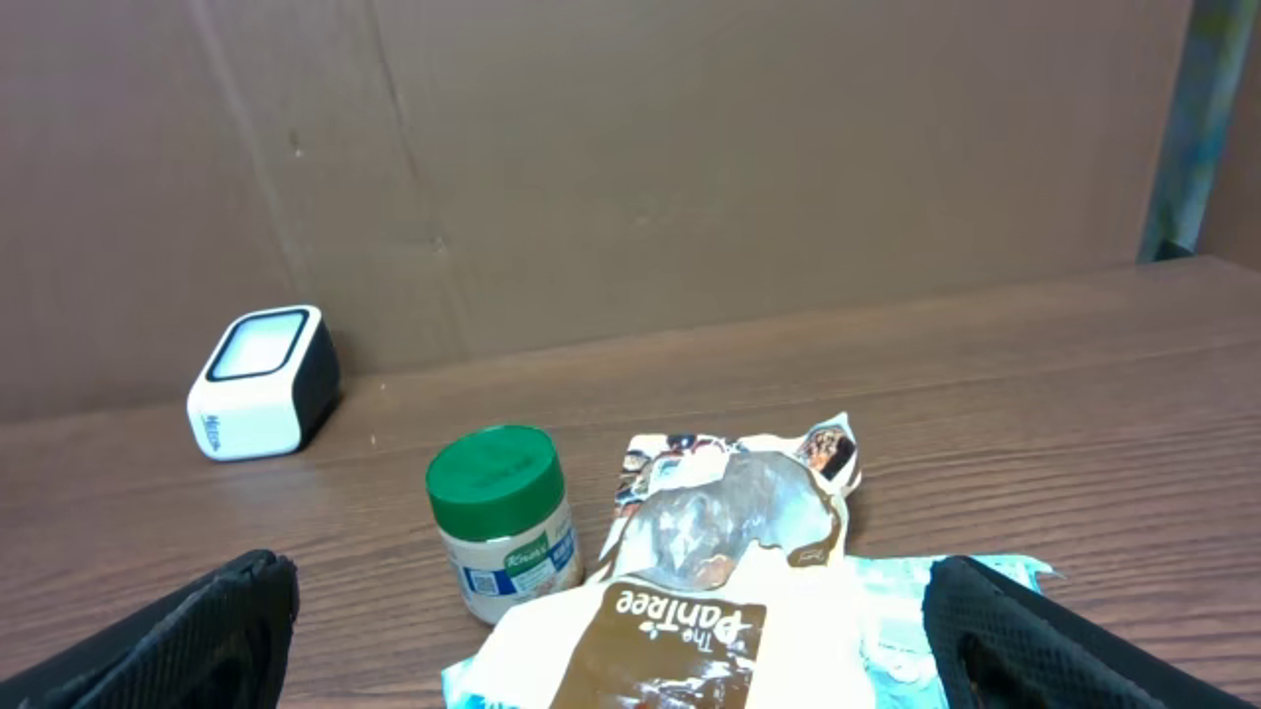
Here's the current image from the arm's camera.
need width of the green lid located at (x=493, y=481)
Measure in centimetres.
Somewhere near 6.1 cm.
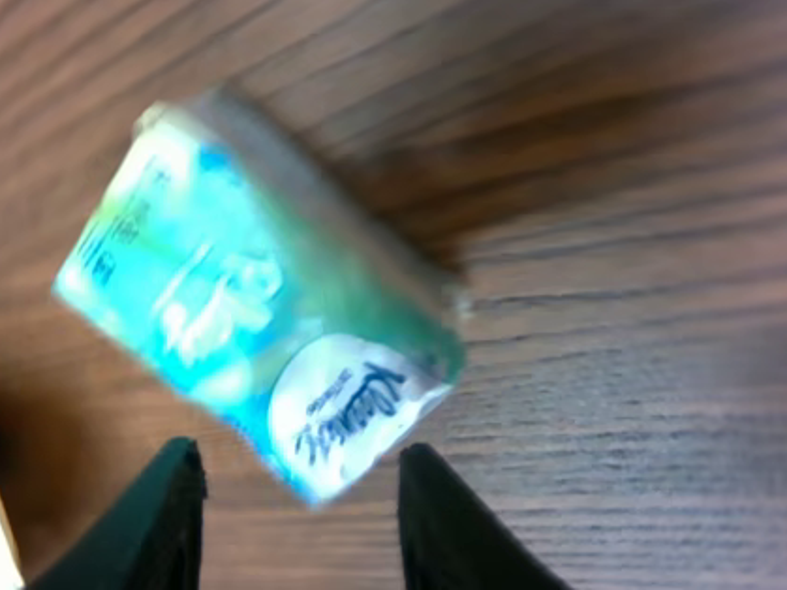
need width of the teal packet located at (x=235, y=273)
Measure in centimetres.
Somewhere near 6.7 cm.
